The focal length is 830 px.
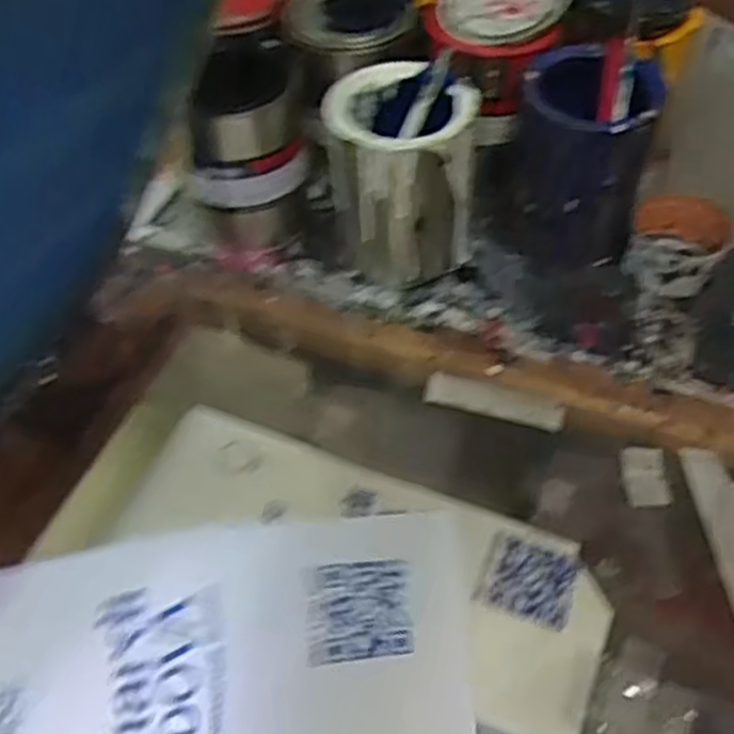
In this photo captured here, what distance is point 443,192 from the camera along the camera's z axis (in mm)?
613

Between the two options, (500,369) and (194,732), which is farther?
(500,369)

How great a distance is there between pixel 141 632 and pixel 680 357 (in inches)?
16.86

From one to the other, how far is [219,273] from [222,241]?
43mm

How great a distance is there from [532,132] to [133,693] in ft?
1.446

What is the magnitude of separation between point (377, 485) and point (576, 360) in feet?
0.596

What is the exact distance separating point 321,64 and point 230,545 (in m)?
0.381

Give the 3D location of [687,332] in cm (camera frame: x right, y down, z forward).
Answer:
(24.5, -2.7, 63.1)

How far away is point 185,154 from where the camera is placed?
0.646 m

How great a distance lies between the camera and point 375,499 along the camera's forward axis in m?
0.559

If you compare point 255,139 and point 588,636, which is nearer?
point 588,636

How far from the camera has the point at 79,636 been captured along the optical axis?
0.396 meters

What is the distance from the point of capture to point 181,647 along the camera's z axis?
388mm

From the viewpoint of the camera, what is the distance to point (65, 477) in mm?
595

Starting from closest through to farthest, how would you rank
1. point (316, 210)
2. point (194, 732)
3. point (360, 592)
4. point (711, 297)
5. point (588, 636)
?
1. point (194, 732)
2. point (360, 592)
3. point (588, 636)
4. point (711, 297)
5. point (316, 210)

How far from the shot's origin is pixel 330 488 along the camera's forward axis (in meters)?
0.561

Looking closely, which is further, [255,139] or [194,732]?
[255,139]

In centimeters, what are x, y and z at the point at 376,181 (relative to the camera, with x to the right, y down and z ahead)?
(0.6, -13.1, 58.8)

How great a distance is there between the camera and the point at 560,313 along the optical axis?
650 mm

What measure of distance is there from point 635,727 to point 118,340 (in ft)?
1.476

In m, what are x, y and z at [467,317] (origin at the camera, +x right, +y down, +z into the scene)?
(0.079, -0.039, 0.648)

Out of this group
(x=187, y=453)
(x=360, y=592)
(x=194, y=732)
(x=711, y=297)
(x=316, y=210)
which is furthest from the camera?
(x=316, y=210)

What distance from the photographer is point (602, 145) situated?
0.581 m
